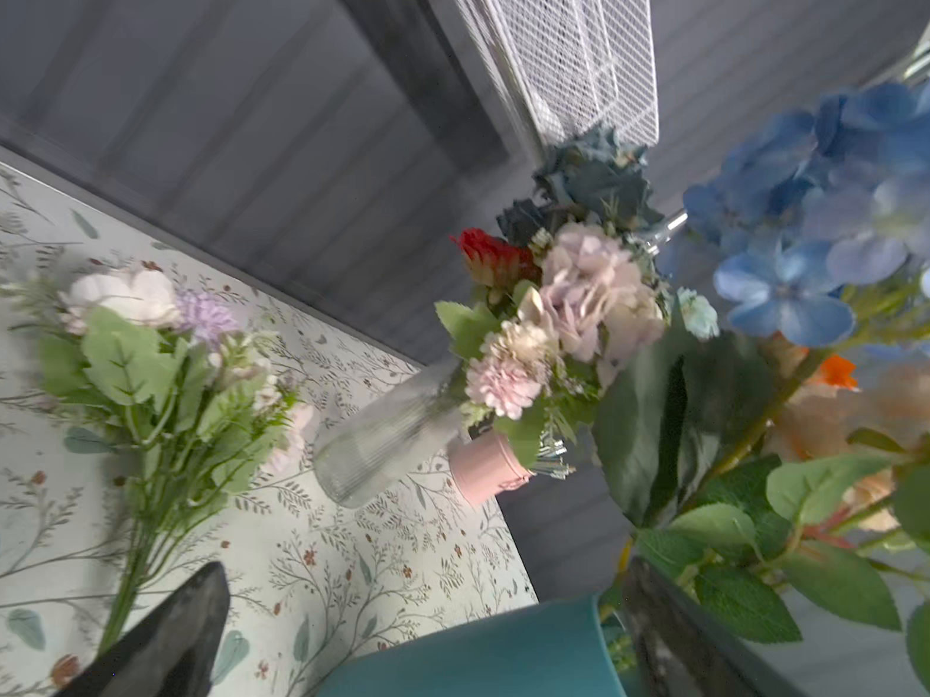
Query: which direction does the white-bloomed flower seen at 137,293 have to move sideways to be centered in the pic?
Result: right
Query: Which side of the white-bloomed flower seen at 137,293 is the teal vase seen at 527,658 on in the image, left or right?
Result: right
Query: Horizontally, is the gripper to the left or right of the red bloom seen at 500,264 in the frame?
Result: left
